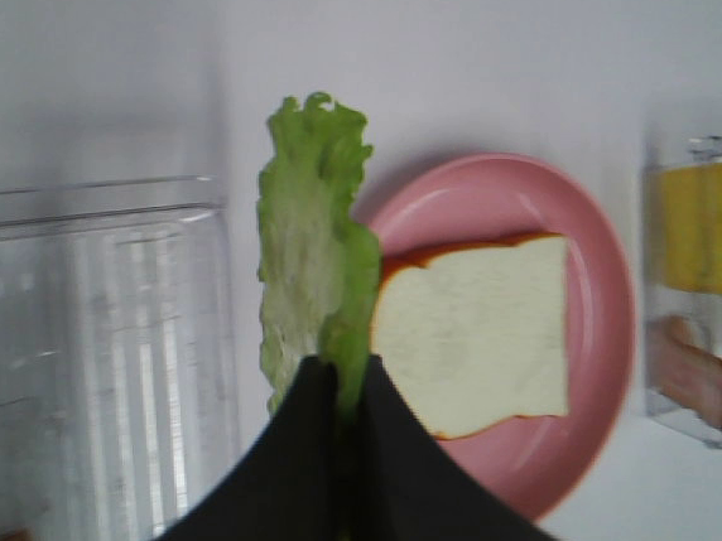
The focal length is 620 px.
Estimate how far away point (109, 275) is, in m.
0.274
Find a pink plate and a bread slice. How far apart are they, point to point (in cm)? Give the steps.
Pink plate: at (480, 197), depth: about 35.4 cm
Bread slice: at (468, 325), depth: about 33.1 cm
Offset in the image plane: about 7.1 cm
Depth offset = 35.4 - 33.1 = 2.3 cm
Total distance = sqrt(offset in the image plane^2 + depth offset^2) = sqrt(7.1^2 + 2.3^2) = 7.5 cm
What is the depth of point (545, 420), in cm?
37.9
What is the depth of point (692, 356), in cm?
39.9
